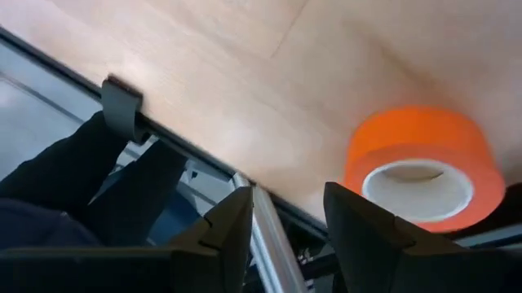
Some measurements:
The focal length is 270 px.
Give the lateral move that would center the gripper on the orange tape roll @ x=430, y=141.
Answer: 2.2 inches right
Check the wrist cam and decide if the hand goes up or down to aim at the orange tape roll.
Answer: up
